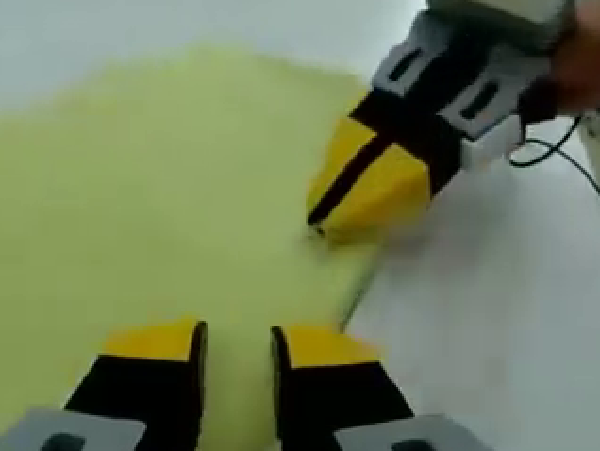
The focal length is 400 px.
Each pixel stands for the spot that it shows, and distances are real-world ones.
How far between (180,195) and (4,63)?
0.195m

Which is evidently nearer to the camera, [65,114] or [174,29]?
[65,114]

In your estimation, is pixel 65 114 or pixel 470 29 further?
pixel 65 114

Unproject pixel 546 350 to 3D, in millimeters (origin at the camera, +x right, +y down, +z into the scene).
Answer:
(131, 72, 177)

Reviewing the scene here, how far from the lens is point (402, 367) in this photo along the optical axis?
0.155m

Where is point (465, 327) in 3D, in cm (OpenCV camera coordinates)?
(7.9, 5.1, 17.8)

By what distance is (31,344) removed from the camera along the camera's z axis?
111 mm

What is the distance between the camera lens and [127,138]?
0.655 feet

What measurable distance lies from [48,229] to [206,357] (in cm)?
8.5

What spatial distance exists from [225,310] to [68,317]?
58 mm

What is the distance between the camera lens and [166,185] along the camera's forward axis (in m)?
0.184

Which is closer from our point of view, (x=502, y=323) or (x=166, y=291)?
(x=166, y=291)

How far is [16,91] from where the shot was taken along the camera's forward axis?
0.203m

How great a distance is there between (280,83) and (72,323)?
0.223 metres

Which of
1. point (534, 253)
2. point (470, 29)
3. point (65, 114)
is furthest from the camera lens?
point (534, 253)

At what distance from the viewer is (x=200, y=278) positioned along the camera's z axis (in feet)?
0.511

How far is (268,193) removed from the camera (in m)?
0.201

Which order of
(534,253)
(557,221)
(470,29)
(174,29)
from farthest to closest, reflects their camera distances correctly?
(174,29), (557,221), (534,253), (470,29)

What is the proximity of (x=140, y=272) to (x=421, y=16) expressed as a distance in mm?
196

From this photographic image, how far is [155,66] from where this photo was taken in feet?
0.851

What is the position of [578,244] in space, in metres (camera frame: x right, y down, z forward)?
(0.212, 0.026, 0.252)

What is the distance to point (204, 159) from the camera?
0.206 m

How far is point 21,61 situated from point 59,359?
0.785ft
